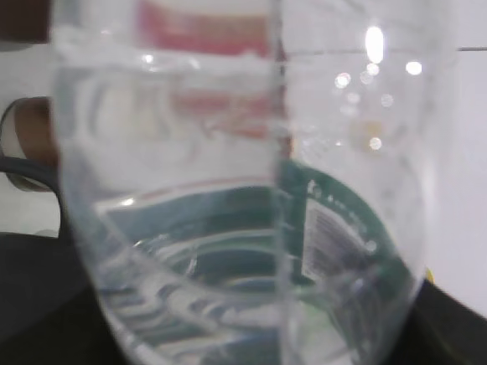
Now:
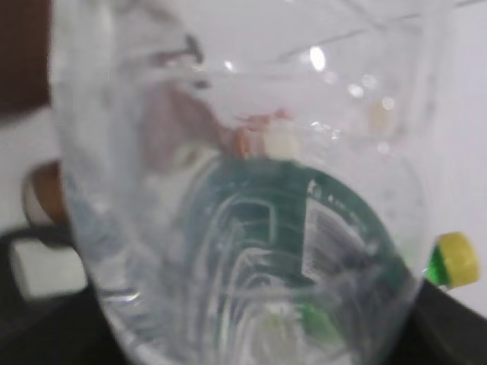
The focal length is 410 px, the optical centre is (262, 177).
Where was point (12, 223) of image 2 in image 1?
out of view
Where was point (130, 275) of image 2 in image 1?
on the gripper
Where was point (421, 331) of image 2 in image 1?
on the gripper
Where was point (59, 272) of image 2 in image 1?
[19, 214]
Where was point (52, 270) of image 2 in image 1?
[12, 211]
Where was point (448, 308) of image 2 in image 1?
on the gripper
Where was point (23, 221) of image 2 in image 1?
out of view
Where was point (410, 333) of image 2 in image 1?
on the gripper
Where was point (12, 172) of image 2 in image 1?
out of view
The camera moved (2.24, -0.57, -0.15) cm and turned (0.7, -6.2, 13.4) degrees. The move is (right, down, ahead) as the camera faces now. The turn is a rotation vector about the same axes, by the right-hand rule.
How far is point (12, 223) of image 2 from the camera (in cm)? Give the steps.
Same point in image 1: out of view, so can't triangulate
Depth by eye ~ 27.4 cm
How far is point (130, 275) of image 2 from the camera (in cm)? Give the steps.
Same point in image 1: it moves with the camera, so can't triangulate
Depth by eye ~ 9.2 cm
